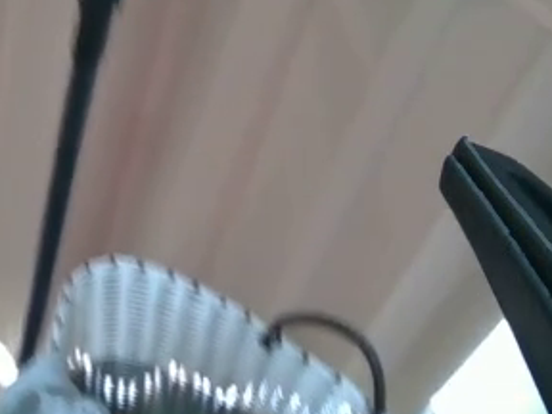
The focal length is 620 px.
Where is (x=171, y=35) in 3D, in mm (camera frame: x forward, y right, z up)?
(792, -138, 225)

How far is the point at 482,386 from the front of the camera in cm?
106.7

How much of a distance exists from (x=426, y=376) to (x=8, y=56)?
0.882 meters

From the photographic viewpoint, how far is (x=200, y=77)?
2.767ft

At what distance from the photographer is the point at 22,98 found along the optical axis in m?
0.777

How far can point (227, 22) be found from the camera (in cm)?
79.9

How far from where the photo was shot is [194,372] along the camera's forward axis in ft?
2.513

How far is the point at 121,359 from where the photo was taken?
0.731 m

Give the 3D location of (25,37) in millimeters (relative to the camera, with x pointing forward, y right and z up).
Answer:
(720, -310, 211)

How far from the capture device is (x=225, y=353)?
2.493 ft

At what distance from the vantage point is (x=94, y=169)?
898 millimetres

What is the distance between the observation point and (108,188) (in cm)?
92.9

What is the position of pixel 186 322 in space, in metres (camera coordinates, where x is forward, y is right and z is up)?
(0.750, -0.111, -0.141)
